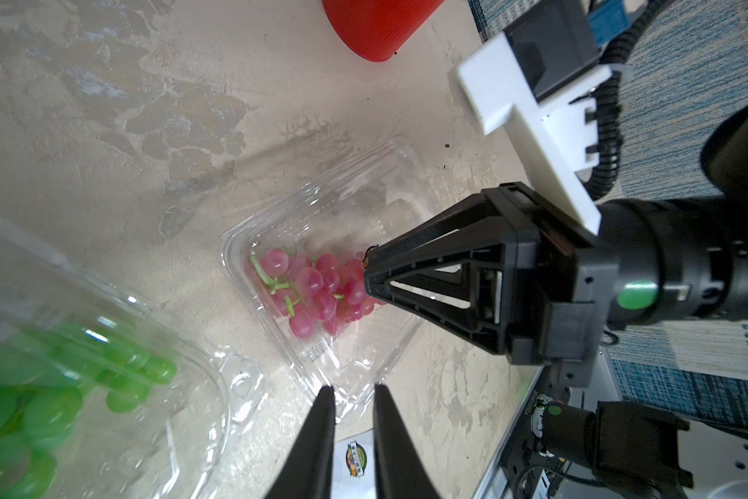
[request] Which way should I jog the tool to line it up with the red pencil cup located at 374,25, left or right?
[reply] right
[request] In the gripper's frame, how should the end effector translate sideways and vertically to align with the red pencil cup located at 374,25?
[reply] right by 18 mm / up by 143 mm
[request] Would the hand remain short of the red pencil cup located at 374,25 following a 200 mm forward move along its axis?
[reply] yes
